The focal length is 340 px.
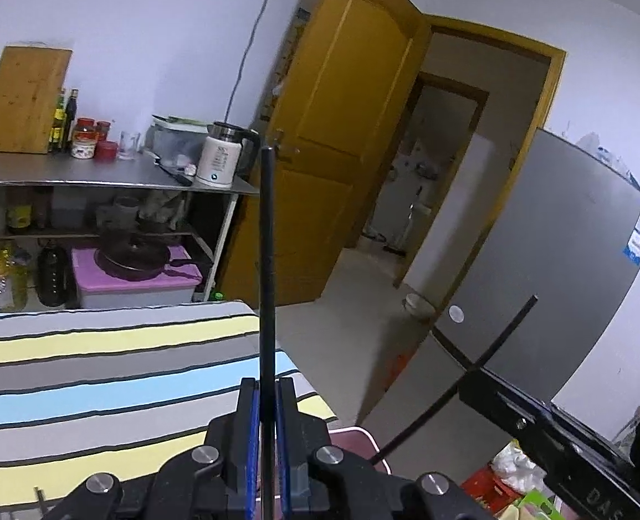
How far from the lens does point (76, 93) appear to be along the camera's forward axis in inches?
38.79

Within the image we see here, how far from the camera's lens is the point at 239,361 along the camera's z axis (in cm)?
50.5

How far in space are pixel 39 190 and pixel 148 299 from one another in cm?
66.0

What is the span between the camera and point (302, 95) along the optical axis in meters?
1.348

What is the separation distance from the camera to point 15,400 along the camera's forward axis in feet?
0.835

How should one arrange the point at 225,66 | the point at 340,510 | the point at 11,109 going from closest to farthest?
the point at 340,510, the point at 11,109, the point at 225,66

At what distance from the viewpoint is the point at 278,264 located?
5.985 ft

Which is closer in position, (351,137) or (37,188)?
(37,188)

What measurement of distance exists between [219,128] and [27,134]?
775 mm

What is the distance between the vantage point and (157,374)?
40.9 centimetres

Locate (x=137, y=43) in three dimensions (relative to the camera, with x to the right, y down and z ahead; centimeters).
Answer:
(-70.8, -94.6, 106.5)

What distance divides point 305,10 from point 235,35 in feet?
1.393

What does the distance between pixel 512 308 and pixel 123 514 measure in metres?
1.088

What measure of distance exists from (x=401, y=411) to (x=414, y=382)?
0.138 metres

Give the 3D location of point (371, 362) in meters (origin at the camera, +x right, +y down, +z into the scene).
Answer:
(0.311, 0.588, 1.912)

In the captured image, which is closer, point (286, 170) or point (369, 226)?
point (286, 170)

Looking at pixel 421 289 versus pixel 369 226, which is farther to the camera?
pixel 369 226

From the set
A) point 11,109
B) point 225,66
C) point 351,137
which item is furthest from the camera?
point 351,137

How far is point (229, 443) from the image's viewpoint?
0.256 ft

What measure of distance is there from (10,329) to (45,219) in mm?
1019

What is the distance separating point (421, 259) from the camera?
3017 millimetres

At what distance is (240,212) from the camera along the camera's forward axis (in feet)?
4.940

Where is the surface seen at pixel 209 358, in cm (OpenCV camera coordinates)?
(-16.7, 14.9, 48.3)
